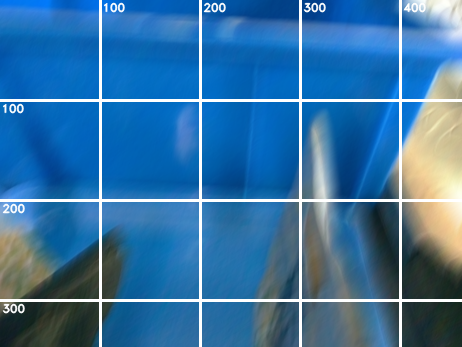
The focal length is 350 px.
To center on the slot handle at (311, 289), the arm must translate right.
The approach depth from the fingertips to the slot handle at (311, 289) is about 1.3 centimeters.
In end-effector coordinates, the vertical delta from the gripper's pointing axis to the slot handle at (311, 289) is 3.4 centimeters down.
